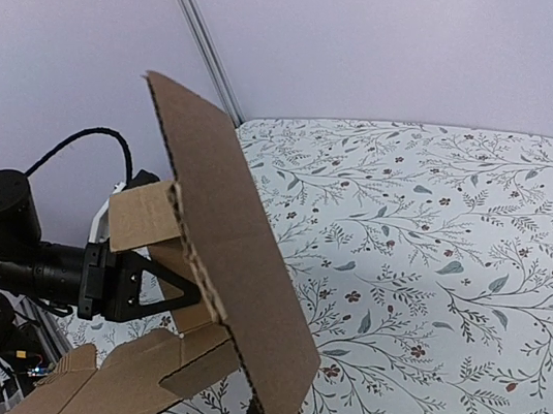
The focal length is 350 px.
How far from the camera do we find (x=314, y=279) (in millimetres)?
433

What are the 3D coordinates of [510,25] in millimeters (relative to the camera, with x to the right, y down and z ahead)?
(377, -296, 432)

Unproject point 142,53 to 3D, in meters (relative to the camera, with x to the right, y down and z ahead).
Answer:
(-0.321, -0.374, 0.755)

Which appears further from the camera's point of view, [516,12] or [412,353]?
[516,12]

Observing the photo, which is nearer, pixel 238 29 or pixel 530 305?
pixel 530 305

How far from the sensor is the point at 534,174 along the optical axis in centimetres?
43.6

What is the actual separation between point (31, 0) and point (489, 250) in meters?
0.919

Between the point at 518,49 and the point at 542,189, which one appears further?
the point at 518,49

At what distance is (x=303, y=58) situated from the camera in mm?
742

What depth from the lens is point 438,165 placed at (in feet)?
1.748

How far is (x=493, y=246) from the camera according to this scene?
1.224 feet

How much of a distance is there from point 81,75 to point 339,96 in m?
0.575

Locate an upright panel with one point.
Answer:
(236, 253)

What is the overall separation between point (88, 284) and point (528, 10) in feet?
2.224

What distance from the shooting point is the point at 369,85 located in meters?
0.685

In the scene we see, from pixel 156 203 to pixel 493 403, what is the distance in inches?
12.37

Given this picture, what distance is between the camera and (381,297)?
1.240 feet

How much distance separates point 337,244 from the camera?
1.546ft
